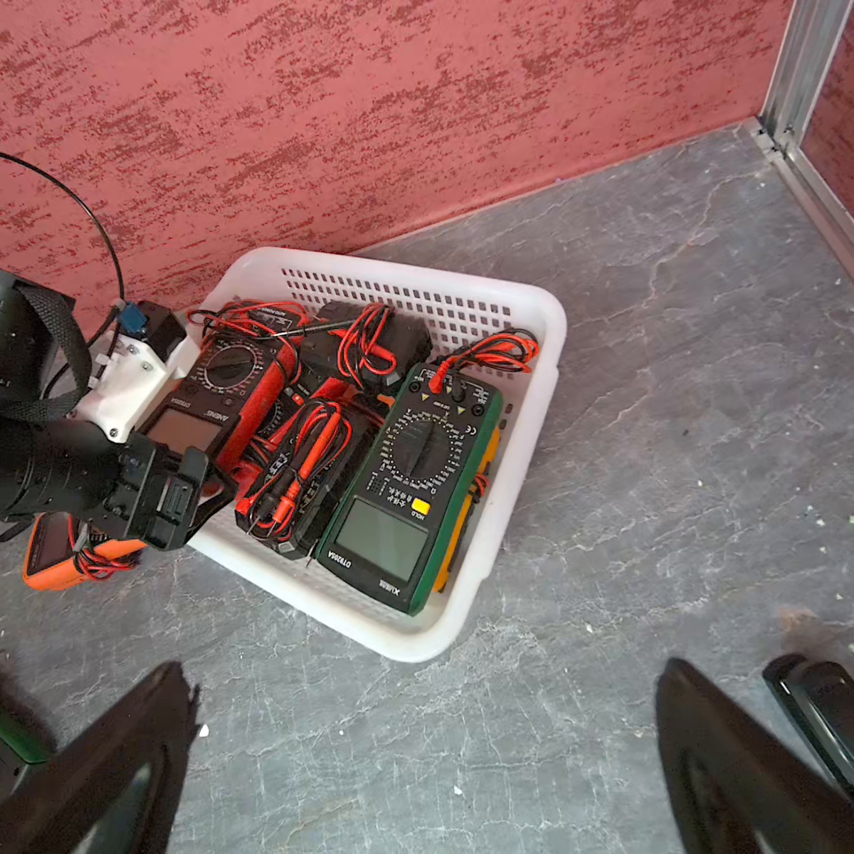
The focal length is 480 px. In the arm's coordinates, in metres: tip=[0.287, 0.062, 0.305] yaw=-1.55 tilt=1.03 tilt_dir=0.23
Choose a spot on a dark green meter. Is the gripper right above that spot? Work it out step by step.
Dark green meter: at (388, 546)
Where the gripper would land: (549, 713)
Error right in the picture ≈ -0.093 m
Error up in the picture ≈ 0.094 m
Picture right, in the arm's axes = (cos(yaw), sin(yaw)) = (cos(-1.55), sin(-1.55)) = (0.021, -1.000)
Picture up, in the arm's axes = (-sin(yaw), cos(yaw)) = (1.000, 0.021)
Move = error right × picture right + error up × picture up = -0.093 × (0.021, -1.000) + 0.094 × (1.000, 0.021) = (0.092, 0.095) m
Goal = tip + move = (0.287, 0.062) + (0.092, 0.095) = (0.379, 0.157) m
Distance to move = √(0.092² + 0.095²) = 0.132 m
Lined up (within 0.02 m)? 0.132 ≥ 0.02, so no
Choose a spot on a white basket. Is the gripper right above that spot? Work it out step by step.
White basket: at (468, 307)
Where the gripper would land: (549, 713)
Error right in the picture ≈ -0.023 m
Error up in the picture ≈ 0.275 m
Picture right, in the arm's axes = (cos(yaw), sin(yaw)) = (cos(-1.55), sin(-1.55)) = (0.021, -1.000)
Picture up, in the arm's axes = (-sin(yaw), cos(yaw)) = (1.000, 0.021)
Move = error right × picture right + error up × picture up = -0.023 × (0.021, -1.000) + 0.275 × (1.000, 0.021) = (0.275, 0.029) m
Goal = tip + move = (0.287, 0.062) + (0.275, 0.029) = (0.562, 0.091) m
Distance to move = √(0.275² + 0.029²) = 0.277 m
Lined up (within 0.02 m)? 0.277 ≥ 0.02, so no
